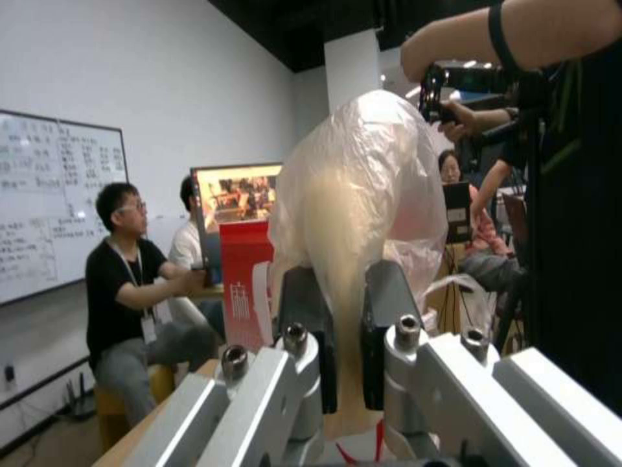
Estimate how far from the lens the point at (177, 111) is. Answer in centimeters.
=> 354 cm.
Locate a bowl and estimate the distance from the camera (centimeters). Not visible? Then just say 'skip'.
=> skip
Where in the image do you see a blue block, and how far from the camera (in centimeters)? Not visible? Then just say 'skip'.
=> skip
Where along the depth axis is the bag at (362, 194), counting from the camera in centimeters? Not visible? Then just say 'skip'.
=> 11 cm.
